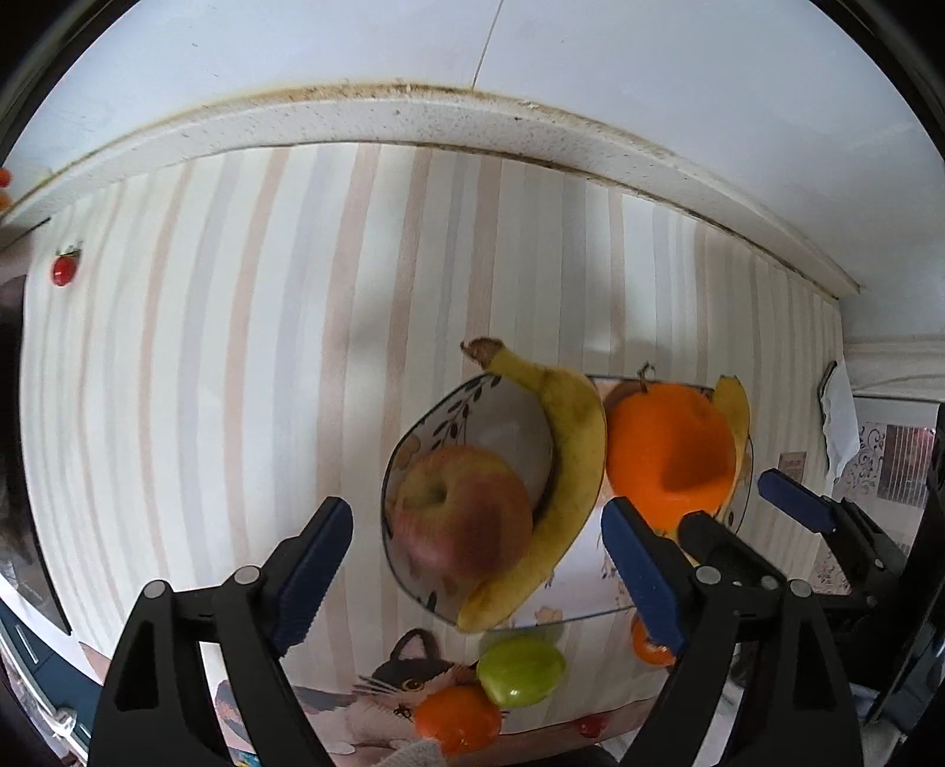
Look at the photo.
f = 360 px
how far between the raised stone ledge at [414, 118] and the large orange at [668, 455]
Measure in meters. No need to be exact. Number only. 0.24
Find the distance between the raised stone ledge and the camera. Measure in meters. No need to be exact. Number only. 0.17
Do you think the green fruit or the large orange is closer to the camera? large orange
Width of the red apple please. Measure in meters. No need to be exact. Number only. 0.06
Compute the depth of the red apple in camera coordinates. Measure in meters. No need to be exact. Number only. 0.14
